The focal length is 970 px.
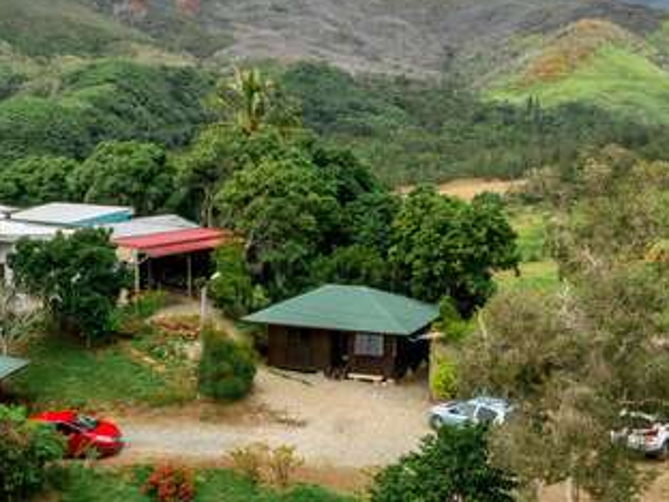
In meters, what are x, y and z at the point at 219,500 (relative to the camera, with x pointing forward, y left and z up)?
(18.36, 2.18, -4.77)

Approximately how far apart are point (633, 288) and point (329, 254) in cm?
1921

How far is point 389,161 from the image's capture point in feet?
250

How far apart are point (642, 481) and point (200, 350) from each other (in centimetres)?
1436

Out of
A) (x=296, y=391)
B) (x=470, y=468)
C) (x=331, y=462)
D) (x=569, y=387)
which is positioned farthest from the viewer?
(x=296, y=391)

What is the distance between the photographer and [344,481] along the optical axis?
62.7ft

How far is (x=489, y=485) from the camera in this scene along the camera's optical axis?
1545cm

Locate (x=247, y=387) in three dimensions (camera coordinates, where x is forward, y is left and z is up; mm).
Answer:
(23344, 2091, -3282)

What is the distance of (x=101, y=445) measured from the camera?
64.7 ft

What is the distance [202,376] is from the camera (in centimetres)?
2284

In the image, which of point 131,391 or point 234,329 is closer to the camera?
point 131,391

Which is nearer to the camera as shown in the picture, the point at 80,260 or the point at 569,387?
the point at 569,387

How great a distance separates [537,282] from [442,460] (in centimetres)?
2138

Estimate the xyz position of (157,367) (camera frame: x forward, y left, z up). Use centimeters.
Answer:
(2450, 451, -299)

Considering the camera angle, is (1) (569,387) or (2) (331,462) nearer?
(1) (569,387)

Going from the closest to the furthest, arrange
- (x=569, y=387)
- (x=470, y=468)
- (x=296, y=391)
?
(x=569, y=387)
(x=470, y=468)
(x=296, y=391)

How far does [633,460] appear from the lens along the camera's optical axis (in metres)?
13.7

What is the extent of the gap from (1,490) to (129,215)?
61.4ft

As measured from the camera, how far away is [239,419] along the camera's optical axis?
22214 millimetres

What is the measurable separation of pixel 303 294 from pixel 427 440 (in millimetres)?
11941

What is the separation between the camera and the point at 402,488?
15940mm

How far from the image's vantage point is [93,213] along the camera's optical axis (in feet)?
113

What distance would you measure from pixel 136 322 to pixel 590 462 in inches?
654
